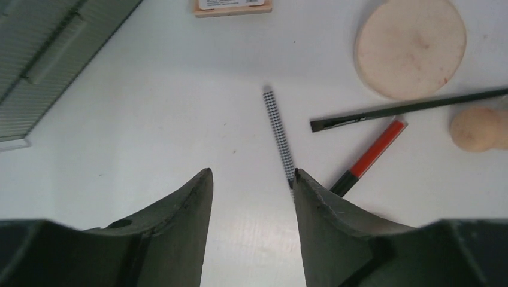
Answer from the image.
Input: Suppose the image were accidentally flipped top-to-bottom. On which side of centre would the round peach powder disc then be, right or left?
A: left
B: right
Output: B
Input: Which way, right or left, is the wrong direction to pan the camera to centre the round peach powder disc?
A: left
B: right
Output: A
